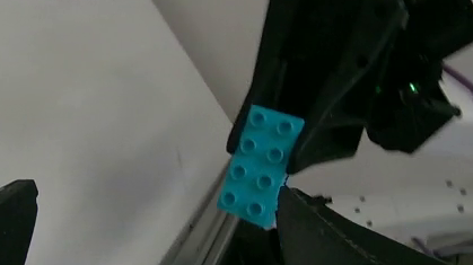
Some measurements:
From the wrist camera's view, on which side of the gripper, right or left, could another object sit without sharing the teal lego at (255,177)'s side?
left

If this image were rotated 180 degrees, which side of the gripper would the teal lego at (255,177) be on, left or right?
left

